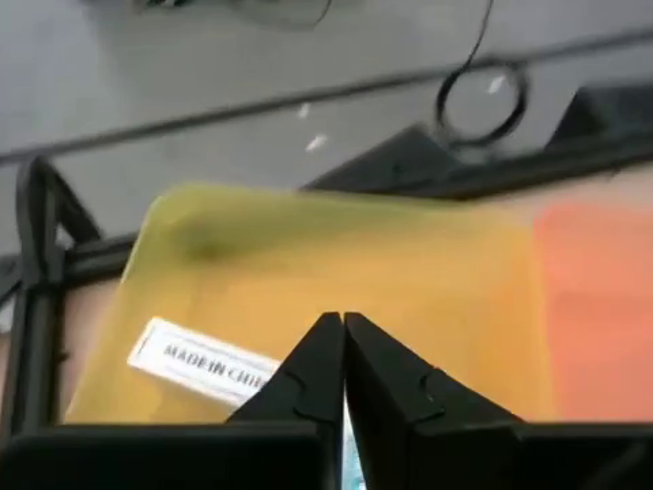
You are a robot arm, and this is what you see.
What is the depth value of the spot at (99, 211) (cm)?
134 centimeters.
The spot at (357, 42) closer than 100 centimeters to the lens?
Nope.
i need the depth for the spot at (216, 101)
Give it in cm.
162 centimeters.
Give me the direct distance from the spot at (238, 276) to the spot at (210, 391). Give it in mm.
121 millimeters.
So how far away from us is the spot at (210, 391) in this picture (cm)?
15 centimeters.
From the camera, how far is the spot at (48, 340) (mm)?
234 millimeters.
